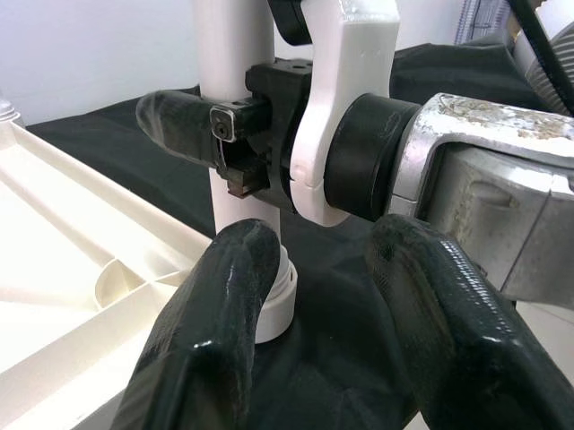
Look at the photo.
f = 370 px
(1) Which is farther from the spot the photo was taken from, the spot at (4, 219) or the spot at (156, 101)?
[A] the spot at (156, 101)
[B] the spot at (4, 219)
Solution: B
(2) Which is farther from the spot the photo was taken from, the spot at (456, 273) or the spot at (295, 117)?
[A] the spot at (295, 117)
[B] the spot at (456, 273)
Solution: A
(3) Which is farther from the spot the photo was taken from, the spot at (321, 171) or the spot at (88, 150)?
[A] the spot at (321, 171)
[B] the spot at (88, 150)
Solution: B
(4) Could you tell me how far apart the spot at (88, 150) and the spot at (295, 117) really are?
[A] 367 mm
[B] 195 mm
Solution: A
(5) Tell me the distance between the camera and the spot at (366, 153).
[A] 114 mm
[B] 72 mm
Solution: A
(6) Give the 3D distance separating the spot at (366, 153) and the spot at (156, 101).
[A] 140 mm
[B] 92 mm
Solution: B
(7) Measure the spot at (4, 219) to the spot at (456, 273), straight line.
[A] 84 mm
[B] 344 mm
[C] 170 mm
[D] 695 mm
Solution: B
